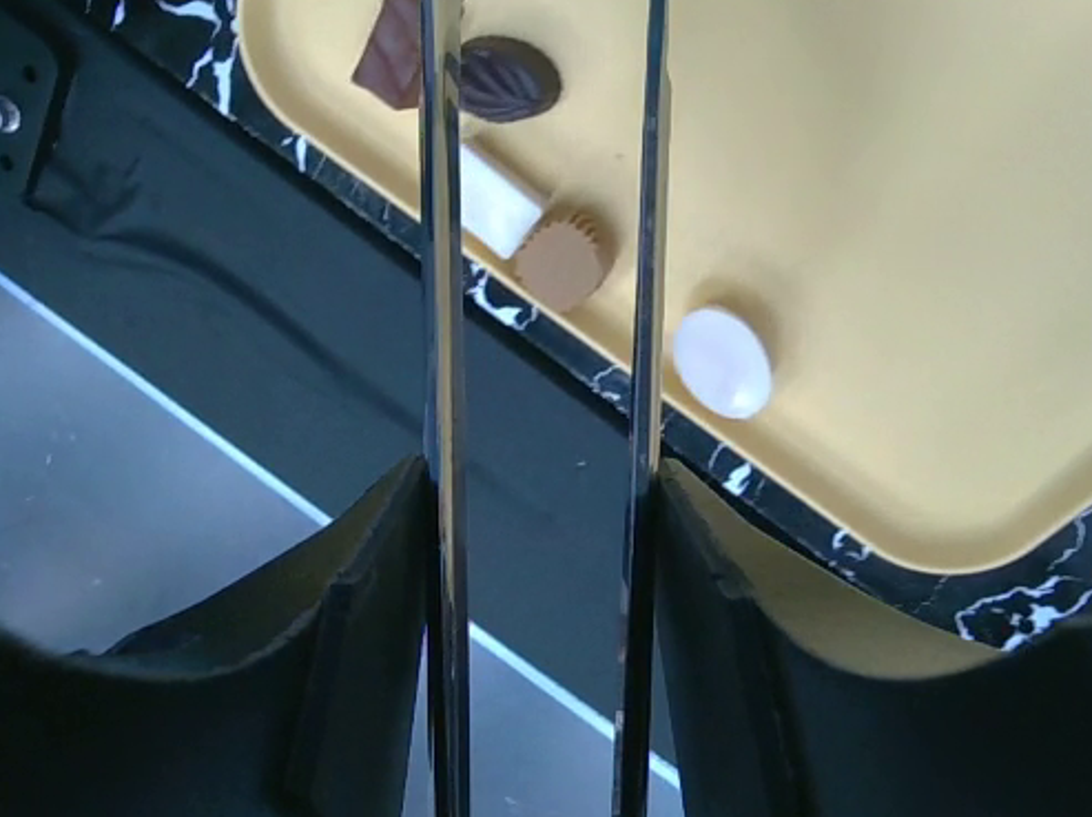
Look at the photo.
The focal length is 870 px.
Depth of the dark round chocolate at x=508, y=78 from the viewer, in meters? Approximately 0.255 meters
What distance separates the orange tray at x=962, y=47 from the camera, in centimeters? Approximately 23.1 centimeters
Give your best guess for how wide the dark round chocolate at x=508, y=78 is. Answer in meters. Approximately 0.029 meters
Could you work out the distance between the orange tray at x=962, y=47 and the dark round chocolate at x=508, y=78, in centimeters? Approximately 12.5 centimeters
